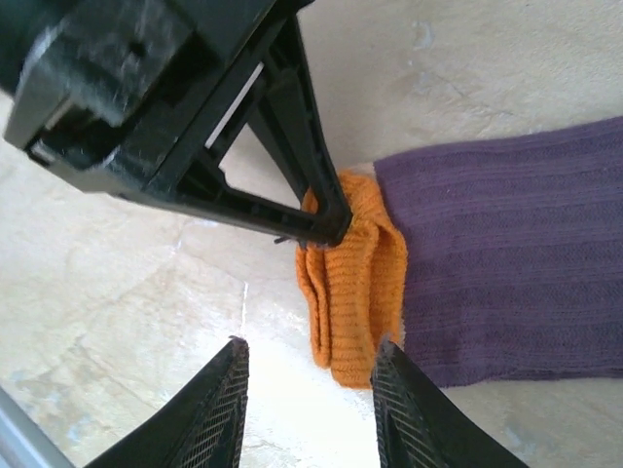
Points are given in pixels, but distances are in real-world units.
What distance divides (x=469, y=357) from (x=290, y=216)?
0.08 m

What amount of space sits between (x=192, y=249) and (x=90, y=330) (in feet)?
0.25

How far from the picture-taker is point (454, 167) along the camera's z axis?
15.4 cm

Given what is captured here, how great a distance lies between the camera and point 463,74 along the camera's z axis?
0.16 meters

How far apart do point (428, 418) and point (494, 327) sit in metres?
0.09

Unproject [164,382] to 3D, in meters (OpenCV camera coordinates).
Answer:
(-0.071, 0.073, 0.186)

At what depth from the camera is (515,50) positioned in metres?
0.15

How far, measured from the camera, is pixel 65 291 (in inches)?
8.62

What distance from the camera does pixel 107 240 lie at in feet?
0.70

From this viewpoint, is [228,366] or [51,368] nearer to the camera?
[228,366]

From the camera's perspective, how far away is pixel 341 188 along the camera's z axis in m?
0.14

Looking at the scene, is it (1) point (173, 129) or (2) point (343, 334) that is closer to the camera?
(1) point (173, 129)

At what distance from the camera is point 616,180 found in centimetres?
13.4

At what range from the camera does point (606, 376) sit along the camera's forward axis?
4.96 inches

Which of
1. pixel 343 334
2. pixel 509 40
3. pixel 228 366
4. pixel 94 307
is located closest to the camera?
pixel 228 366

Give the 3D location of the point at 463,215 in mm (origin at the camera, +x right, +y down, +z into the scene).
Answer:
(61, -6, 150)

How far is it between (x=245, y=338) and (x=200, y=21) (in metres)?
0.14

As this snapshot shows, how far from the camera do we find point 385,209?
0.16 metres

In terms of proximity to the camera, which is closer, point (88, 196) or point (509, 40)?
point (509, 40)

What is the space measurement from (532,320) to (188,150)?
0.419 ft

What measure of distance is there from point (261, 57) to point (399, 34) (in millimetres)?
103

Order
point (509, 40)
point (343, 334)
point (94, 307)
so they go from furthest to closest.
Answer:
point (94, 307) > point (509, 40) > point (343, 334)

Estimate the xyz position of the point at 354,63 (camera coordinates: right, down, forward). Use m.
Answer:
(0.021, -0.078, 0.178)
